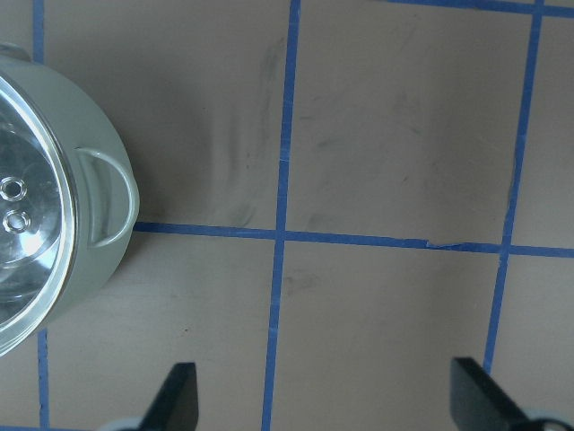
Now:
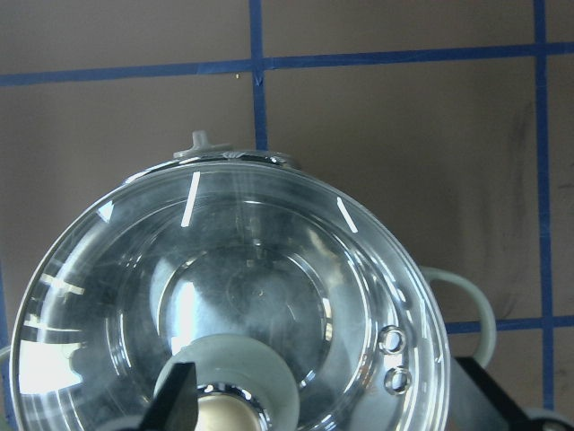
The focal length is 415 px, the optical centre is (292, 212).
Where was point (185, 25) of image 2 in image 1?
out of view
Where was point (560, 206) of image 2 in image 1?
[300, 135]
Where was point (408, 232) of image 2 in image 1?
[164, 140]
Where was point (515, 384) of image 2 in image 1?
[247, 284]
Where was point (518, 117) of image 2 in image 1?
[270, 49]
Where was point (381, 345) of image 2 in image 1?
moved
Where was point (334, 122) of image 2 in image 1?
[104, 32]
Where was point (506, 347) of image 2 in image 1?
[242, 251]
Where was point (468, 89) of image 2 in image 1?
[227, 17]
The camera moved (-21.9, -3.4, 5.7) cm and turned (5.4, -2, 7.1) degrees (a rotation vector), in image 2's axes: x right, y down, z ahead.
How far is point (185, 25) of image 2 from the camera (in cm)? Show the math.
In image 1: out of view, so can't triangulate
Depth by eye ≈ 35.1 cm
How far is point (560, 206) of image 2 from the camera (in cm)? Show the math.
In image 1: (300, 135)
Lens distortion: small
Without the rotation = (300, 135) rotated by (-5.4, 2, -7.1) degrees = (307, 173)
Shift in x = 307 - 560 = -253 px
Pixels from centre = 307 - 292 = 15 px
Depth = (focal length · move right - pixels from centre · move ahead) / shift = (415 · (-21.9) - 15 · 5.7) / (-253) = (-9088.5 - 85.5) / (-253) = -9174 / (-253) = 36.3 cm
